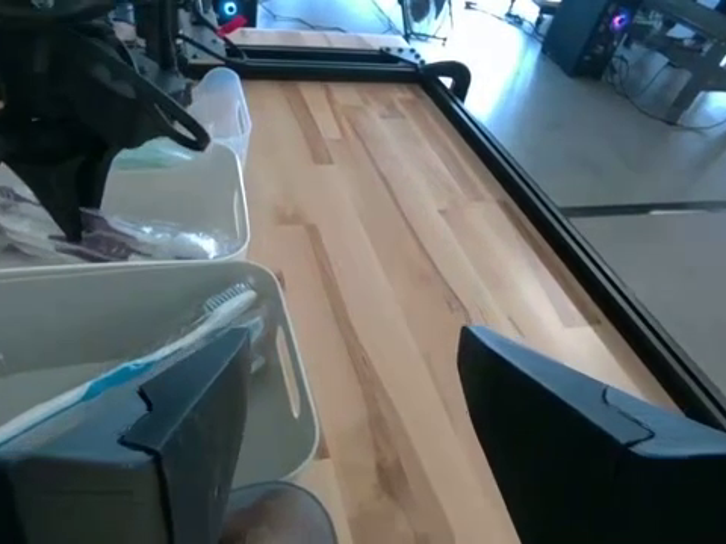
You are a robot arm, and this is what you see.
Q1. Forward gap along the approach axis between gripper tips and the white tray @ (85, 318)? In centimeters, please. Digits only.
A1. 17.4

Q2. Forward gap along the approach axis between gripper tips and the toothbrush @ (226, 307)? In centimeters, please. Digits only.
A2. 16.4

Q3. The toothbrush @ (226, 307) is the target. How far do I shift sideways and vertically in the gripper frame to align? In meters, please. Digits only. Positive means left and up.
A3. (0.065, -0.066)

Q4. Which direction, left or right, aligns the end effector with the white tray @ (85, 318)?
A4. left

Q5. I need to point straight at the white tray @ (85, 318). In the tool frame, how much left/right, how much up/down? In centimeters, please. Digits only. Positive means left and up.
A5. (15.4, -7.8)

